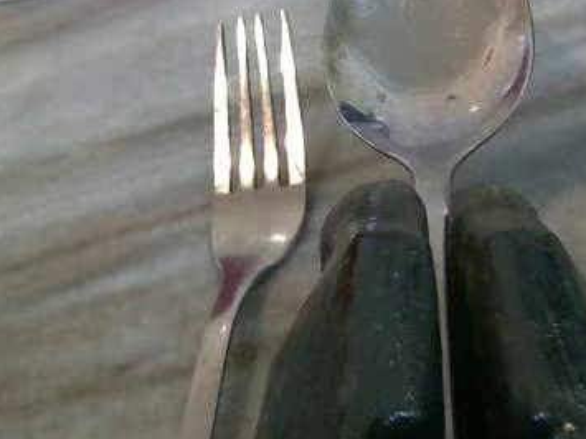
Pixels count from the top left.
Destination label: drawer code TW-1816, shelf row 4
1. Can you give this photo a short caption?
Gripper at a spoon beside a fork
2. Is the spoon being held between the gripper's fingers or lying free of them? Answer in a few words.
Between the gripper's fingers
3. Range to point column 53, row 17?
282 mm
4. What distance separates the spoon at pixel column 430, row 12 from the camera?
123 mm
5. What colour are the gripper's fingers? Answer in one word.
Black
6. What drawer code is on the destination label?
The drawer code is TW-1816.
